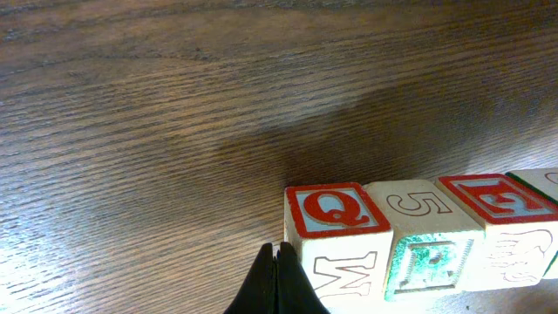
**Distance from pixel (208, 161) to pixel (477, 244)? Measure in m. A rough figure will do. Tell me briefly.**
A straight line from pixel (477, 244) to pixel (208, 161) would be 0.09 m long.

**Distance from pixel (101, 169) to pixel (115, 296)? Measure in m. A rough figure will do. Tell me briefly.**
A straight line from pixel (115, 296) to pixel (101, 169) would be 0.05 m long.

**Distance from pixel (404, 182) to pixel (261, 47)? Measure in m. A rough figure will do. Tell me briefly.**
A straight line from pixel (261, 47) to pixel (404, 182) would be 0.07 m long.

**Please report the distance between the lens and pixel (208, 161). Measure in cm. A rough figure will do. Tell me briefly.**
The camera is separated from pixel (208, 161) by 9 cm.

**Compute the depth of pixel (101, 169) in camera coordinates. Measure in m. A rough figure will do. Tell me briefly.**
From where the picture was taken, pixel (101, 169) is about 0.08 m away.

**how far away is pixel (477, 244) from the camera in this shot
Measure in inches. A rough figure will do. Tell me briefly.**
From where the picture was taken, pixel (477, 244) is about 4 in away.

